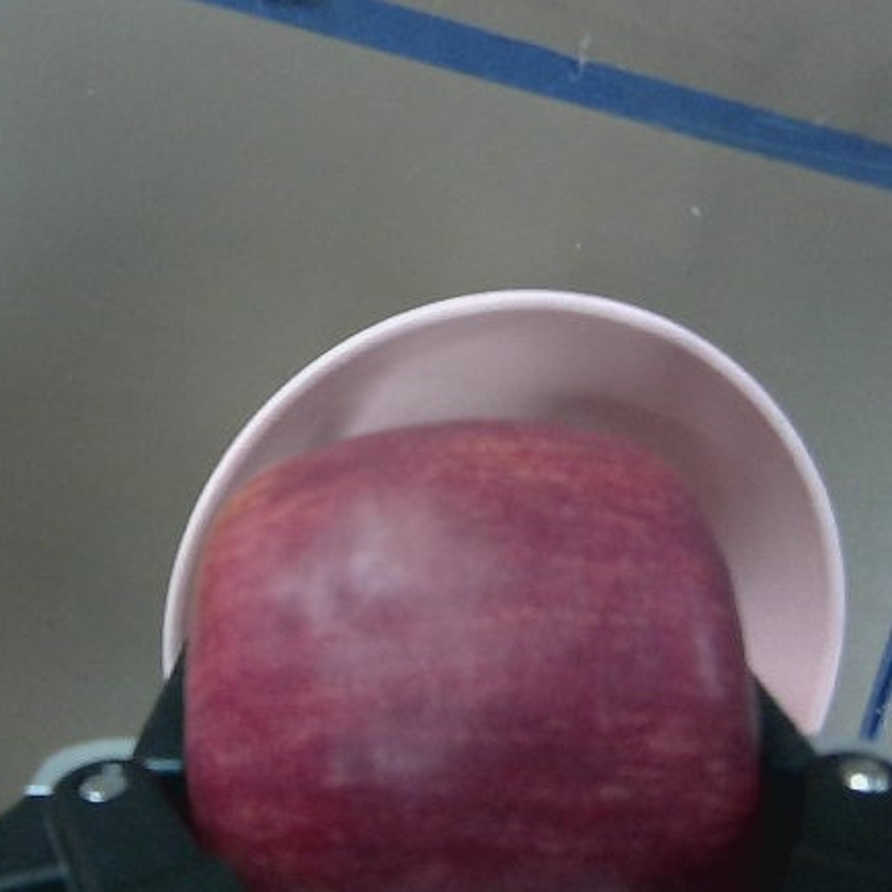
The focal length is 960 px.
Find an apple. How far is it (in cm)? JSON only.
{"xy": [470, 683], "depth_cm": 10.5}
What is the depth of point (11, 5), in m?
0.19
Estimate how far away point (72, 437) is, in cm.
20.5
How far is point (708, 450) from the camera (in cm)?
18.5
